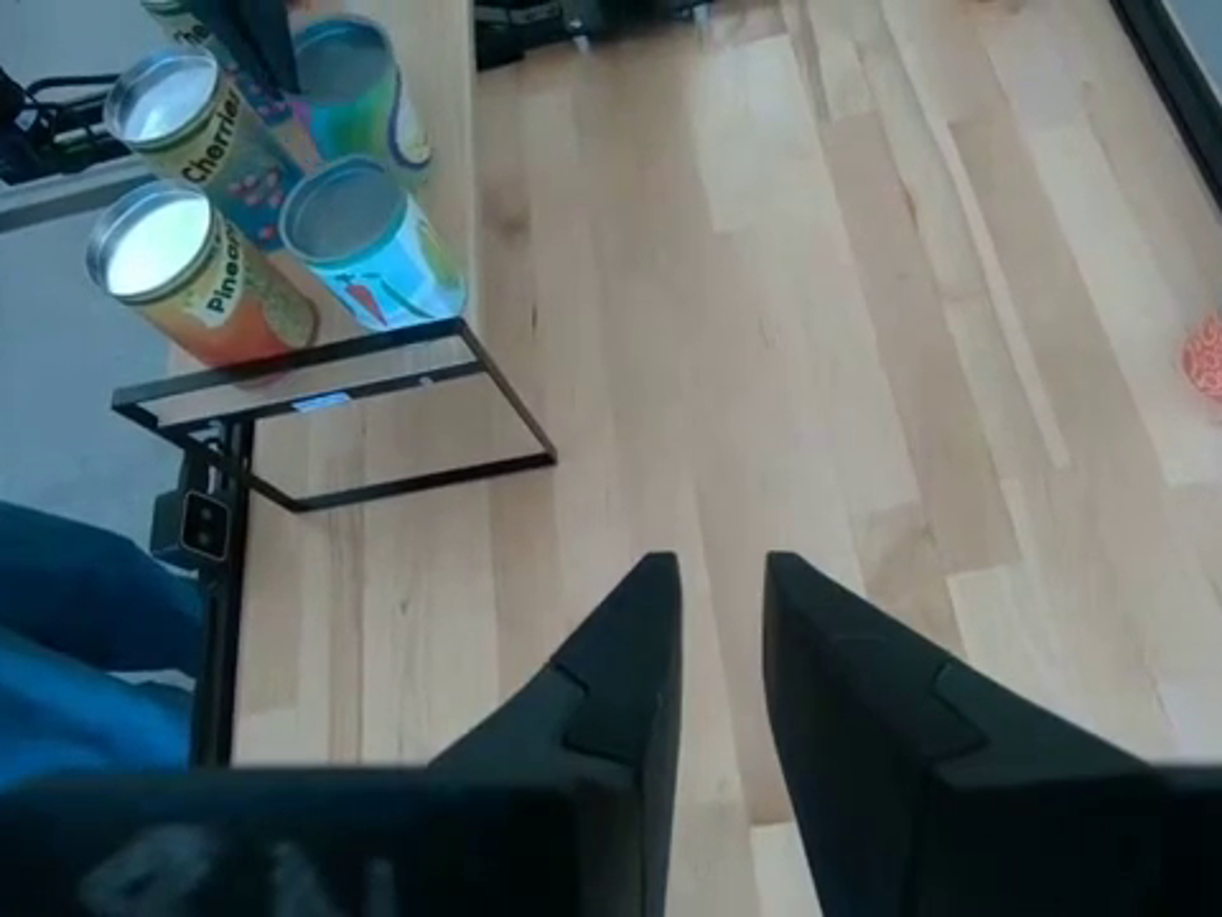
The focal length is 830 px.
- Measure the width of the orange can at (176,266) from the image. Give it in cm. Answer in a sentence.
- The width across the orange can at (176,266) works out to 6 centimeters.
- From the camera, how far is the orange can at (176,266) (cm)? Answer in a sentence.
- Seen from the camera, the orange can at (176,266) lies at a depth of 38 centimeters.
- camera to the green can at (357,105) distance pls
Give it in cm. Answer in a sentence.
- The green can at (357,105) has a depth from the camera of 43 centimeters.
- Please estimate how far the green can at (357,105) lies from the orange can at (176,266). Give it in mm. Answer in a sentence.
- The estimated distance from the orange can at (176,266) to the green can at (357,105) is 126 millimeters.
